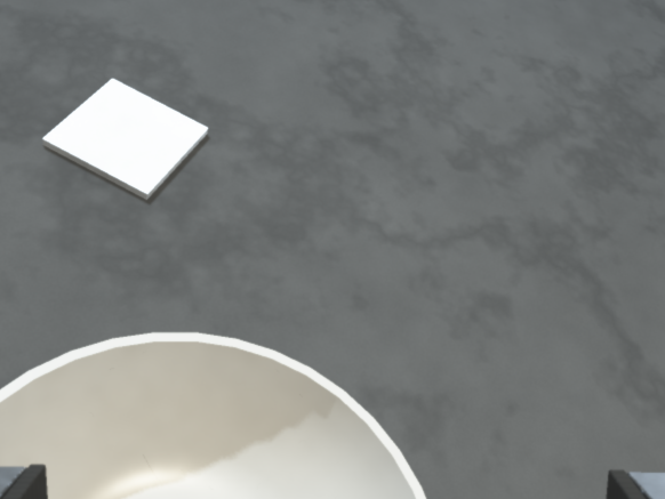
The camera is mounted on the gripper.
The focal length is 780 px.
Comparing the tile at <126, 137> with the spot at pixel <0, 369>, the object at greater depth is the tile at <126, 137>.
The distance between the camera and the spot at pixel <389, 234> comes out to 33.8 cm.
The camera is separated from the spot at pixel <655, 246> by 38.0 cm.
